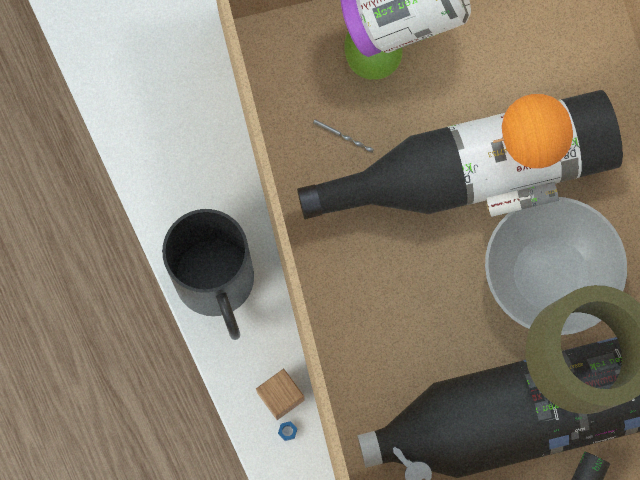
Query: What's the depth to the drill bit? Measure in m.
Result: ~1.56 metres
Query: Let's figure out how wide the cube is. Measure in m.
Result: ~0.03 metres
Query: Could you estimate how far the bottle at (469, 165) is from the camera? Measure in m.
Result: ~1.48 metres
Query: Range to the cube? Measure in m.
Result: ~1.48 metres
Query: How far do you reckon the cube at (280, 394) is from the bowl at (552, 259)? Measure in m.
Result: ~0.29 metres
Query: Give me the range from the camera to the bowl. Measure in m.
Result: ~1.53 metres
